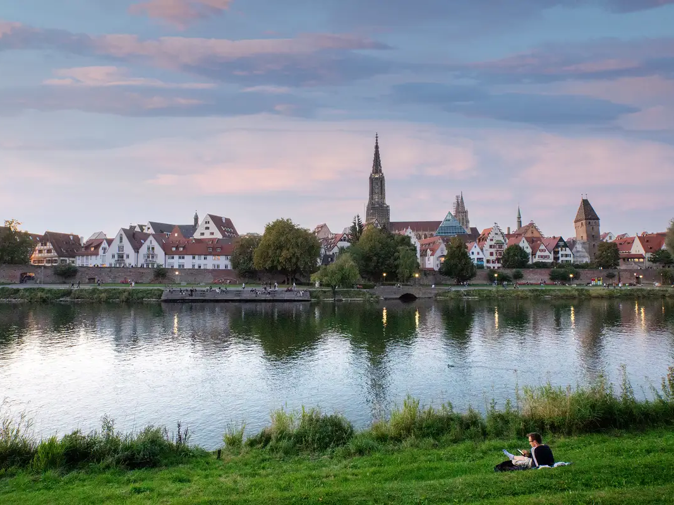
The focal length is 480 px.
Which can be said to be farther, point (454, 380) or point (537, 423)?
point (454, 380)

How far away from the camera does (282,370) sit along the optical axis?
25983 mm

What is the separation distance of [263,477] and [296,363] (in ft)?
57.7

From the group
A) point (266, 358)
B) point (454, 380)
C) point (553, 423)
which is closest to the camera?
point (553, 423)

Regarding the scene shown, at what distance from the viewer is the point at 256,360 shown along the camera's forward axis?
28.7m

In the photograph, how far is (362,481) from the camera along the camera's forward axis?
9753 mm

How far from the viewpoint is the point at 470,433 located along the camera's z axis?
13622 mm

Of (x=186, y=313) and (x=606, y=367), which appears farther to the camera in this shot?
(x=186, y=313)

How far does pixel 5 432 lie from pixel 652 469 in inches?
587

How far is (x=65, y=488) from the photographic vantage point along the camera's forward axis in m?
9.91

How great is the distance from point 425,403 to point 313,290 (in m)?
56.2

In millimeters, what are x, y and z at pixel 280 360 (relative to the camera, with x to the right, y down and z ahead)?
(-3391, 6499, 28948)

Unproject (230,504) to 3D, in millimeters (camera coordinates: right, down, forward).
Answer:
(-1866, 4410, 8385)

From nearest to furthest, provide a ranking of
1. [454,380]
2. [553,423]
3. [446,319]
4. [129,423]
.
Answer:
1. [553,423]
2. [129,423]
3. [454,380]
4. [446,319]

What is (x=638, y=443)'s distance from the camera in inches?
456

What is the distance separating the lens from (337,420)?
14725 millimetres

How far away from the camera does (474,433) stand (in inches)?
536

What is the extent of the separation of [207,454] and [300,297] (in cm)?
5767

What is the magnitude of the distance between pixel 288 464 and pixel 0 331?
38.6 meters

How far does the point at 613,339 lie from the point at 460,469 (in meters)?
31.3

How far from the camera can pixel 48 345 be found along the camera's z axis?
111ft

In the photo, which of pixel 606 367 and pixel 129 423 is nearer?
pixel 129 423

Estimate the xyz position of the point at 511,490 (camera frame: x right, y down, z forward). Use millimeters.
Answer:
(3067, 4187, 8474)
